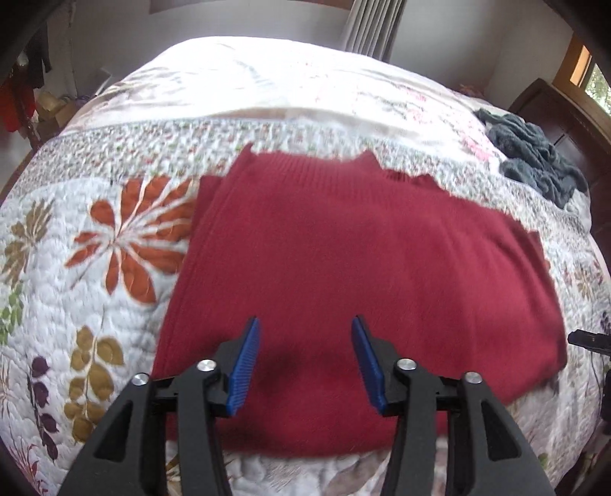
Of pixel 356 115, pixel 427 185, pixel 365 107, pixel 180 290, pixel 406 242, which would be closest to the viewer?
pixel 180 290

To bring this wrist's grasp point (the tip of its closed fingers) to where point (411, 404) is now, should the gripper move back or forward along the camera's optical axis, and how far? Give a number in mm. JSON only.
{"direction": "back", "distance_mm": 74}

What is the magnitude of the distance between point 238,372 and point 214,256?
108 mm

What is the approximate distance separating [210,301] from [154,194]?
0.153m

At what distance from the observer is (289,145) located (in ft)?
0.968

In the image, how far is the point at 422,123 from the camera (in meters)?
0.458

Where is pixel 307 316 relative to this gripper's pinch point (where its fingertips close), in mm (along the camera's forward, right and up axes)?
(27, 2, -4)

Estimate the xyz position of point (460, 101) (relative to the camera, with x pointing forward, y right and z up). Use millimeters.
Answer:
(683, 683, 699)

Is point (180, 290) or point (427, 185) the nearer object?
point (180, 290)

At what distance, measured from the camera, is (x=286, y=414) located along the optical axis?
12.1cm

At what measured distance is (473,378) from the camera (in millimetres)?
61

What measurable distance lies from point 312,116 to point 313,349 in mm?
370

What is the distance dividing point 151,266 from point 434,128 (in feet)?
2.077

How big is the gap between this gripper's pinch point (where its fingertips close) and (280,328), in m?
0.026

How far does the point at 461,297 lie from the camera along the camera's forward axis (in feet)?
0.621

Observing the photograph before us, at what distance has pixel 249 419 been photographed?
11.5 cm

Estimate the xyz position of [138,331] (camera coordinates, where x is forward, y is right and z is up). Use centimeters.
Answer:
(13.6, -12.4, -5.3)

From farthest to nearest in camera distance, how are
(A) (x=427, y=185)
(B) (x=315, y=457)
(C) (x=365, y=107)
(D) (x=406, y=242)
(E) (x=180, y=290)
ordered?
(C) (x=365, y=107), (A) (x=427, y=185), (D) (x=406, y=242), (E) (x=180, y=290), (B) (x=315, y=457)

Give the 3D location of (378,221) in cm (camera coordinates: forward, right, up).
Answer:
(22.1, 7.1, 3.7)

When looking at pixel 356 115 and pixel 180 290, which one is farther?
pixel 356 115

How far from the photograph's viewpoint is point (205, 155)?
26.1 centimetres

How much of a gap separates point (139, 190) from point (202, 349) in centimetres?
19.4

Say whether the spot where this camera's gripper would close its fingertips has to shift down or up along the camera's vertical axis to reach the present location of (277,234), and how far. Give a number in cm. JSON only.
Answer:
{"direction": "up", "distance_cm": 5.5}

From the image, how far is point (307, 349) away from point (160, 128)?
387 millimetres

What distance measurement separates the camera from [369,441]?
12.0 centimetres

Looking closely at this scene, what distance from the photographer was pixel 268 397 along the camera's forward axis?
12.5cm

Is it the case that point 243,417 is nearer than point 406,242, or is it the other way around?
point 243,417
